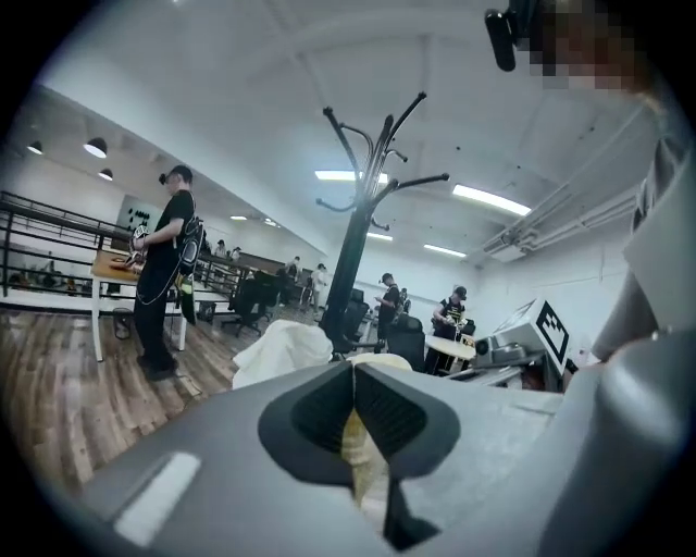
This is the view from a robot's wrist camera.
**Question:** More than 200 centimetres between the camera and point [401, 296]? Yes or no?
**Answer:** Yes.

**Question:** i need the depth for point [419, 304]
**Answer:** 501 centimetres.

**Question:** How much is the distance from point [401, 296] to point [282, 161]?
**Answer:** 362 centimetres.

**Question:** Depth reading at point [227, 189]?
**Answer:** 210 centimetres.

